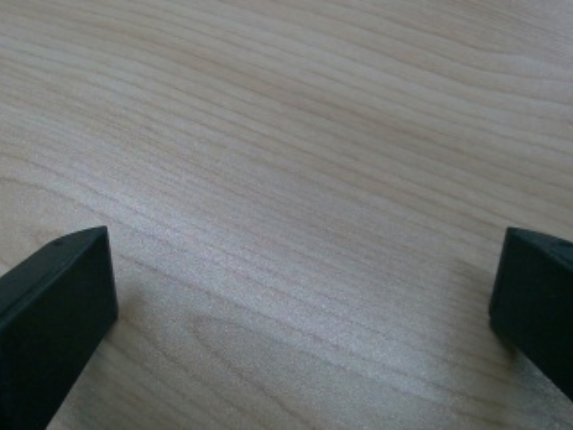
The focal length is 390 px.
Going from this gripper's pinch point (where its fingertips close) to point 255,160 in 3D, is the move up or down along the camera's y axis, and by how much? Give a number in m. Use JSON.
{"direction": "up", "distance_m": 0.023}

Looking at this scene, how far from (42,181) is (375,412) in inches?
4.24

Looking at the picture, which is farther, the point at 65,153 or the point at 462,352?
the point at 65,153

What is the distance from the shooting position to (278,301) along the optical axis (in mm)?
97

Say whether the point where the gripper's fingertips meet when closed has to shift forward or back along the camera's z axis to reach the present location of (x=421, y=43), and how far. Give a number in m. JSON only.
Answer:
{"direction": "forward", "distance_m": 0.028}

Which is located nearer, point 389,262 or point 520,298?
point 520,298

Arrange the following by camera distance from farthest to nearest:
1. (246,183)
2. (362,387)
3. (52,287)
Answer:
(246,183) > (362,387) > (52,287)

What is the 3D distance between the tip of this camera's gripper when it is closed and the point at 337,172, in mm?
22

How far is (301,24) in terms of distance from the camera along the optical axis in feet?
0.471

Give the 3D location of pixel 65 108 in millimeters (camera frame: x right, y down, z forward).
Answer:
(-72, -34, 122)

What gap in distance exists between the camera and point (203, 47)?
5.36 inches

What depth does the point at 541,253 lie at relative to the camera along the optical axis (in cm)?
7.4

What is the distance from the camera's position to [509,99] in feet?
0.427

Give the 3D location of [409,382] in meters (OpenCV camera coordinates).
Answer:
(0.028, 0.038, 0.090)

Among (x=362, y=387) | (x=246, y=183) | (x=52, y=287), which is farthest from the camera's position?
(x=246, y=183)

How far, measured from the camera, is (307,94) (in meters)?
0.128

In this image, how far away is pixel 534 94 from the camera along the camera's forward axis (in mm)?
132

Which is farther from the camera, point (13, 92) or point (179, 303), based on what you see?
point (13, 92)

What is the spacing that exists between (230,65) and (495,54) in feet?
0.305

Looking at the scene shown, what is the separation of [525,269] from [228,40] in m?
0.117

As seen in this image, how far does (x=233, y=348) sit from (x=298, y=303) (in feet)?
0.062

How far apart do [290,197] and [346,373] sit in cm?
4.8

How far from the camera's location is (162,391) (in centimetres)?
8.6

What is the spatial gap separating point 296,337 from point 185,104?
0.262 ft

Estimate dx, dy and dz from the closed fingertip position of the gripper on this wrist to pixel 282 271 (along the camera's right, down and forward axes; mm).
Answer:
(-5, 8, -12)

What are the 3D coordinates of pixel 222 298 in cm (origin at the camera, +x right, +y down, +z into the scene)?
(-1.6, 2.1, 9.7)

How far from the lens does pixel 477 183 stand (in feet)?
0.377
